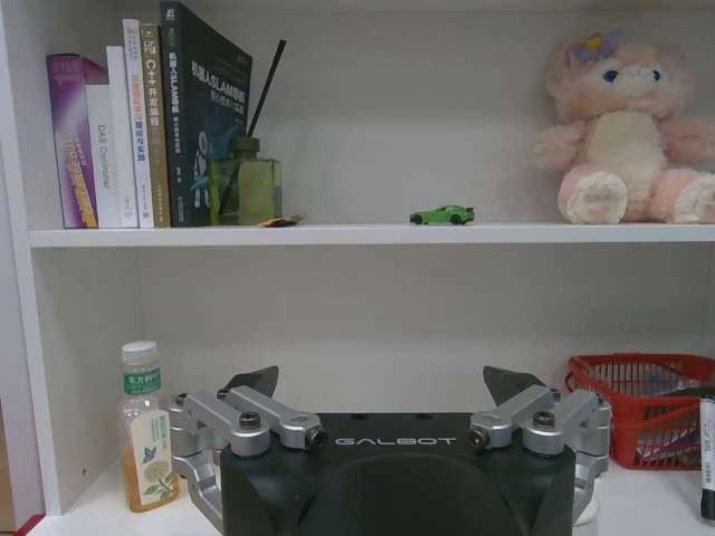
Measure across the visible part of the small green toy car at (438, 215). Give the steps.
Real size ≈ 8.0 cm
Opposite edges: (410, 215), (474, 215)
Size in the image = 474 - 410 = 64 px
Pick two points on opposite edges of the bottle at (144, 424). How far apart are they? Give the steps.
Real size ≈ 20.6 cm
Opposite edges: (136, 341), (153, 507)
Size in the image = √((153 - 136)² + (507 - 341)²) = 167 px
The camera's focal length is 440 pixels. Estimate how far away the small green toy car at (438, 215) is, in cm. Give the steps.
Depth = focal length · real size / size in the image = 440 · 8.0 / 64 = 55.0 cm
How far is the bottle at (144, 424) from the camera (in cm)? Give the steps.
Depth = focal length · real size / size in the image = 440 · 20.6 / 167 = 54.3 cm
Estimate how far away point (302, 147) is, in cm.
70.1
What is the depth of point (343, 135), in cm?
69.8
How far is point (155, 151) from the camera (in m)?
0.52
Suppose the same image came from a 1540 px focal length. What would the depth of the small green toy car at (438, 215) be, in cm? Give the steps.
Depth = focal length · real size / size in the image = 1540 · 8.0 / 64 = 192.5 cm
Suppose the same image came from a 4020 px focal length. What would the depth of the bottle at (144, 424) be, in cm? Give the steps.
Depth = focal length · real size / size in the image = 4020 · 20.6 / 167 = 495.9 cm
